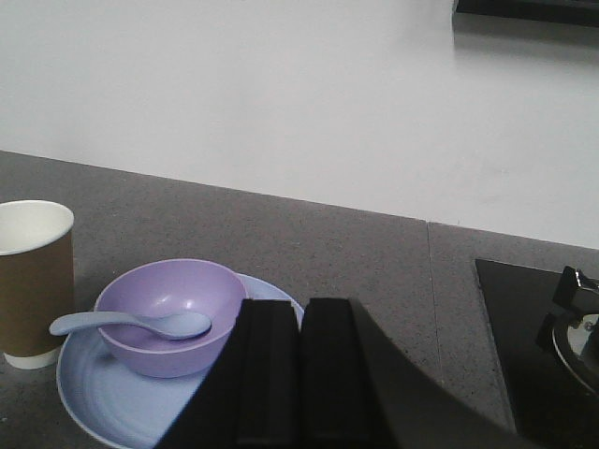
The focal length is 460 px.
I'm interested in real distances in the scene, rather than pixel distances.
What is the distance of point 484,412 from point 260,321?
1.264ft

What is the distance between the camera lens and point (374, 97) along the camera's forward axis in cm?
67.3

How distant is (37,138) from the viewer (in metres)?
0.819

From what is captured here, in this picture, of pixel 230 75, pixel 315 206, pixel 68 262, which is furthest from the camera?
pixel 315 206

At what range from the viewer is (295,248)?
0.628m

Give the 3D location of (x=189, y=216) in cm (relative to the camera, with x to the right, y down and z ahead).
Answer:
(-16.5, 1.0, 68.2)

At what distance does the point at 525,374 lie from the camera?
1.482ft

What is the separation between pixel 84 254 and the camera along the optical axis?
575mm

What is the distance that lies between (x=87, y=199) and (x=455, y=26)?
57.8cm

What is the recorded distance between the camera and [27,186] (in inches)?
28.58

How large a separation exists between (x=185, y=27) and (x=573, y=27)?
20.51 inches

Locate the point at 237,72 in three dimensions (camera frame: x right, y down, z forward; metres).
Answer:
(-0.097, -0.207, 0.698)

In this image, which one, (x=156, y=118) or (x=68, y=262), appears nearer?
(x=68, y=262)

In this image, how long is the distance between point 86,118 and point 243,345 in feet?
2.606

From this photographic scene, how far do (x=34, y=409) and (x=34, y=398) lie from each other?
0.011 metres

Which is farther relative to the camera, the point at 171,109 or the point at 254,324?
the point at 171,109

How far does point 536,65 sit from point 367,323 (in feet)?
2.056

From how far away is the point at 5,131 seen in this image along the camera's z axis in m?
0.826

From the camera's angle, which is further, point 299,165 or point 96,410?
point 299,165

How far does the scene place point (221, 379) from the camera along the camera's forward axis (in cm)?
8.3

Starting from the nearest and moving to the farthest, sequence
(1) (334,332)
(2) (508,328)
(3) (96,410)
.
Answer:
(1) (334,332), (3) (96,410), (2) (508,328)

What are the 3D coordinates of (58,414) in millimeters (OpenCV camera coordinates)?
(-194, 164, 372)

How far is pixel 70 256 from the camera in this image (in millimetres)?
402
